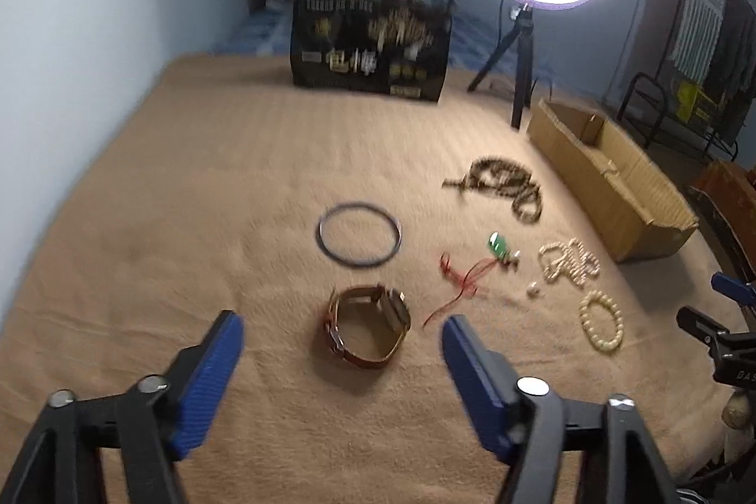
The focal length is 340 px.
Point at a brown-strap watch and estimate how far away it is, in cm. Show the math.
Location: (368, 325)
Edge pixels: (349, 364), (381, 284)
Apparent span = √((381 − 349)² + (364 − 284)²) = 86 px
Real span ≈ 5.9 cm
Depth = focal length × real span / apparent span = 340 × 5.9 / 86 = 23.3 cm
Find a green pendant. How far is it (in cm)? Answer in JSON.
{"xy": [469, 267], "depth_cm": 27.0}
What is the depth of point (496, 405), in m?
0.07
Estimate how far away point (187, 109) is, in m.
0.43
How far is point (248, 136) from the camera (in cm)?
38.6
